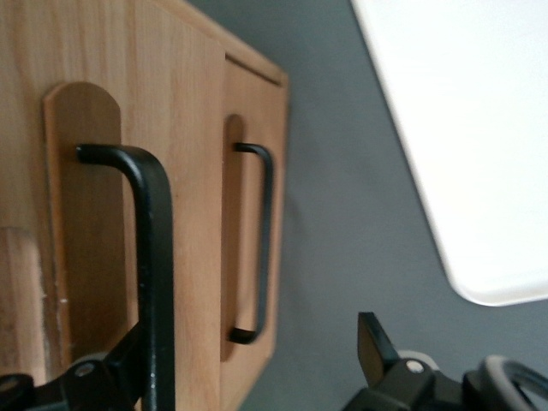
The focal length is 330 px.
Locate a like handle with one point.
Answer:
[267, 241]

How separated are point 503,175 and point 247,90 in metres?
0.252

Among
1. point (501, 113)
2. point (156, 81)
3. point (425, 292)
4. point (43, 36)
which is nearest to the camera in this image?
point (43, 36)

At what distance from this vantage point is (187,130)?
19.0cm

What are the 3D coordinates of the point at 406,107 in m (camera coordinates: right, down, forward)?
(0.129, -0.099, 0.330)

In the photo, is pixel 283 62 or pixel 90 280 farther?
pixel 283 62

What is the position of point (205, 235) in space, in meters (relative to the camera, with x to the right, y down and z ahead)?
(-0.047, 0.020, 0.216)

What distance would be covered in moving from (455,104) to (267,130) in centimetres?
18.3

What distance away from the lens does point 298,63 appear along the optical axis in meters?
0.359

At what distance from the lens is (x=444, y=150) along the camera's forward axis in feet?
1.064

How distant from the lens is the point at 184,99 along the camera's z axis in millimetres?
186

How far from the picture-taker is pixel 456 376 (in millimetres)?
353

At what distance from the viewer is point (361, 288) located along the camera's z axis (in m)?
0.375

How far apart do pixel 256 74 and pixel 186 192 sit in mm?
148

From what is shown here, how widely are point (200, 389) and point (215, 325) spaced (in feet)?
0.137

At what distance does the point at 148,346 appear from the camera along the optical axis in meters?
0.116

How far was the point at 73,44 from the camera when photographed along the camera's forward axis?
0.125 meters

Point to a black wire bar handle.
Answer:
(158, 282)

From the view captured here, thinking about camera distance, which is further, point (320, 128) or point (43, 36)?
point (320, 128)
